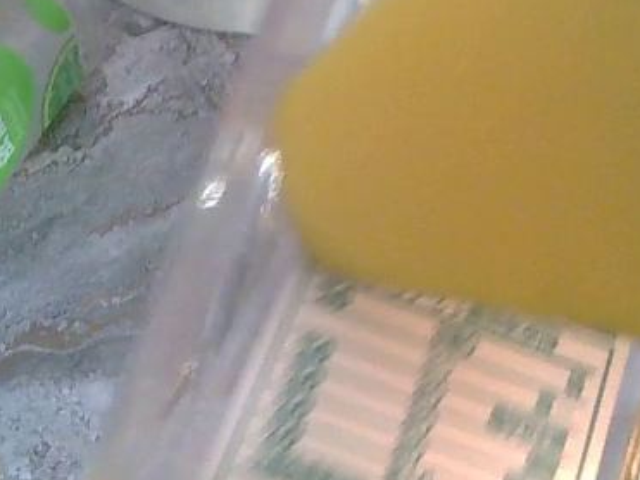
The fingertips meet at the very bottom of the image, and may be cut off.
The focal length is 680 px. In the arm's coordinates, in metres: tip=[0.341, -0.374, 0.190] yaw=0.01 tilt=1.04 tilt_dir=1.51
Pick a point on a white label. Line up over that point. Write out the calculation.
White label: pixel (411, 470)
Going straight down, the gripper lands at: (319, 459)
Gap right in the image: about 0.004 m
Gap up in the image: about -0.010 m
Image right, in the arm's axes = (cos(yaw), sin(yaw)) = (cos(0.01), sin(0.01)) = (1.000, 0.010)
Image up, in the arm's axes = (-sin(yaw), cos(yaw)) = (-0.010, 1.000)
Move = gap right * image right + gap up * image up = 0.004 * (1.000, 0.010) + (-0.010) * (-0.010, 1.000) = (0.004, -0.010) m
New position = tip + move = (0.341, -0.374) + (0.004, -0.010) = (0.345, -0.384) m
Length of the move = sqrt(0.004^2 + (-0.010)^2) = 0.011 m
Already lined up (within 0.02 m)? 0.011 < 0.02, so yes
